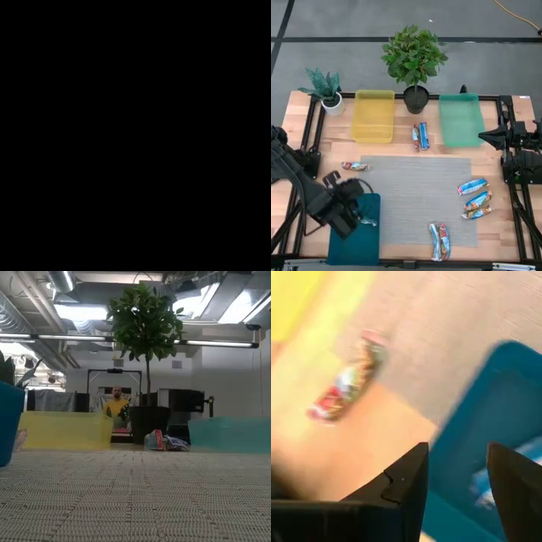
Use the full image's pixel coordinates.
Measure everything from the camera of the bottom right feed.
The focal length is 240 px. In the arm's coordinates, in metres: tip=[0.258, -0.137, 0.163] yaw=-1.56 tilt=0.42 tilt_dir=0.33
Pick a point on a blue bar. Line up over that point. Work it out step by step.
Blue bar: pixel (538, 454)
Going straight down, the gripper lands at: (458, 433)
Error right in the image ≈ 0.084 m
Error up in the image ≈ -0.022 m
Image right, in the arm's axes = (cos(yaw), sin(yaw)) = (cos(-1.56), sin(-1.56)) = (0.011, -1.000)
Image up, in the arm's axes = (-sin(yaw), cos(yaw)) = (1.000, 0.011)
Move = error right · image right + error up · image up = 0.084 · (0.011, -1.000) + (-0.022) · (1.000, 0.011) = (-0.021, -0.084) m
Target = tip + move = (0.258, -0.137) + (-0.021, -0.084) = (0.237, -0.221) m
Distance to move = √((-0.021)² + (-0.084)²) = 0.087 m
Already lined up (within 0.02 m)? 0.087 ≥ 0.02, so no
